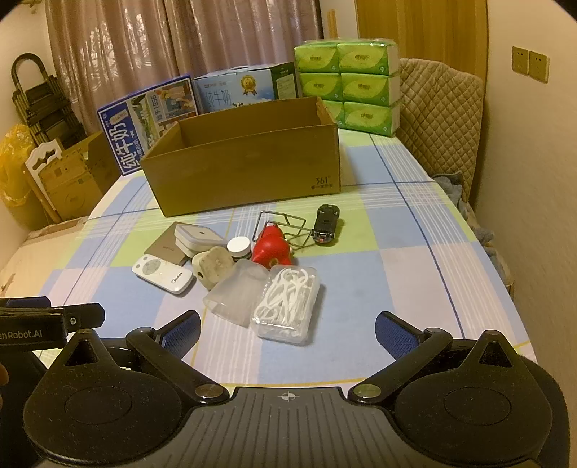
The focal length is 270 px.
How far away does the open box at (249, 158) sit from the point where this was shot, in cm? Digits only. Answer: 40.5
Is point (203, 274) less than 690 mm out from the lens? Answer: yep
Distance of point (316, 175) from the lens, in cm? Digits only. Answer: 43.4
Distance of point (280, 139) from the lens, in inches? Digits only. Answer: 15.1
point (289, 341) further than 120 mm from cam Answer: yep
